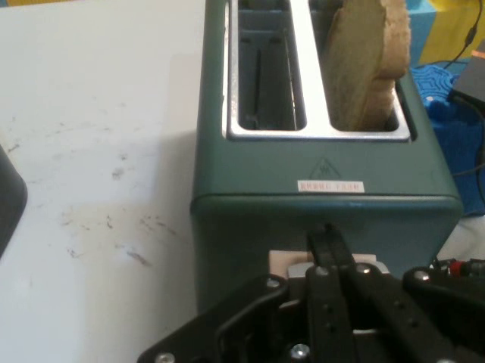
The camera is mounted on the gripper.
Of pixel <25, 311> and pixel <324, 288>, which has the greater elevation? Pixel <324, 288>.
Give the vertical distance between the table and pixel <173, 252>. 0.0 in.
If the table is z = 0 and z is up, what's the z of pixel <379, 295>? 8.1 in.
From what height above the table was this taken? 12.5 in.
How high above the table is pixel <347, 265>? 7.4 in.
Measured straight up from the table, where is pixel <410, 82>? 6.1 in.
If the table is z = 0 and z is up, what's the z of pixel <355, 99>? 5.9 in.
